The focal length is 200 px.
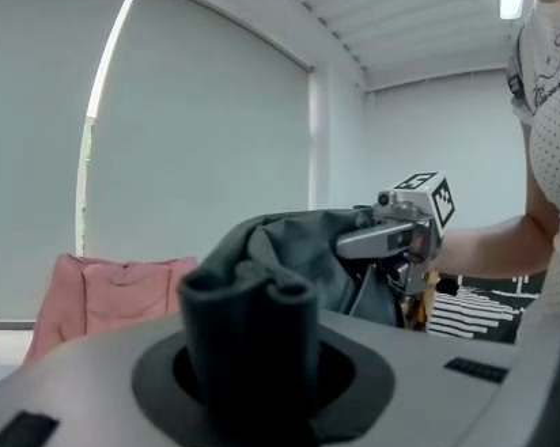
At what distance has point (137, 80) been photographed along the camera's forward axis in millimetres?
763

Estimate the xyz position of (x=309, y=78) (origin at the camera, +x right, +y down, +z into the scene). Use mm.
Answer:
(333, -1470, 1793)

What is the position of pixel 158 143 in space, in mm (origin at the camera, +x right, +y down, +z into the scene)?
(-636, -417, 910)

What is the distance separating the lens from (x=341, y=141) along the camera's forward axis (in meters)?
1.914

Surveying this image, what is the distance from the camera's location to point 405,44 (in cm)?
152.6

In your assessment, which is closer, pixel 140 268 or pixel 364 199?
pixel 140 268

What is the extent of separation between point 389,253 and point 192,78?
4.397 feet

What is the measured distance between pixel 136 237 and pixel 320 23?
230.2cm

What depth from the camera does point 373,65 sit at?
6.562ft

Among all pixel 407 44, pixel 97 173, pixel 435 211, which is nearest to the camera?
pixel 435 211

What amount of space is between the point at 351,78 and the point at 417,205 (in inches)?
98.74

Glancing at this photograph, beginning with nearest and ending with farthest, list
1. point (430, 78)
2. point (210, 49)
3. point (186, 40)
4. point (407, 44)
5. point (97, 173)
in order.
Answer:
point (97, 173) < point (186, 40) < point (210, 49) < point (407, 44) < point (430, 78)

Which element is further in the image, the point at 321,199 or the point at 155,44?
the point at 321,199

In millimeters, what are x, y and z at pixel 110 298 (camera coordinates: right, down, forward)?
(-646, 312, 629)

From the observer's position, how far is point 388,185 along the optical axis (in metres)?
2.329

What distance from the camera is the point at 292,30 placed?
1.310 m

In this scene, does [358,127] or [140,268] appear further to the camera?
[358,127]

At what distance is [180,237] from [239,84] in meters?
1.112

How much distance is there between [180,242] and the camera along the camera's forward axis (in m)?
1.071

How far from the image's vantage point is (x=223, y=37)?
3.502 feet

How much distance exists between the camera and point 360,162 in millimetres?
2294

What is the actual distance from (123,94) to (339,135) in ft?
5.890

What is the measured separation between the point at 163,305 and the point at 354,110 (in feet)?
8.268
